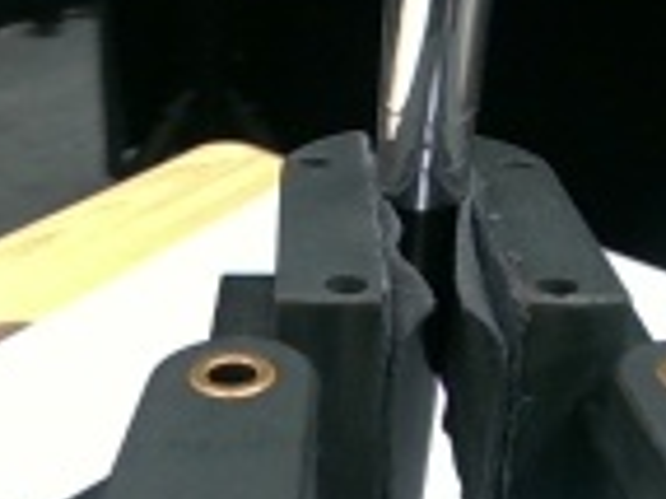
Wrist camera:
In the real scene, the surface at column 365, row 300 and the surface at column 30, row 67 are separated by 258 cm, point to point.
The surface at column 30, row 67 lies at roughly 251 cm from the camera.
From the surface at column 449, row 258 to the surface at column 11, row 333 it is 41 cm.
The surface at column 649, row 408 lies at a distance from the surface at column 440, row 244 of about 4 cm.
From the camera's viewpoint, the closer of the surface at column 286, row 347 and the surface at column 449, row 258 is the surface at column 286, row 347.
Of the surface at column 649, row 408 and the surface at column 440, row 244, the one sitting further away is the surface at column 440, row 244.
The depth at the surface at column 365, row 300 is 8 cm.
The depth of the surface at column 11, row 333 is 48 cm.
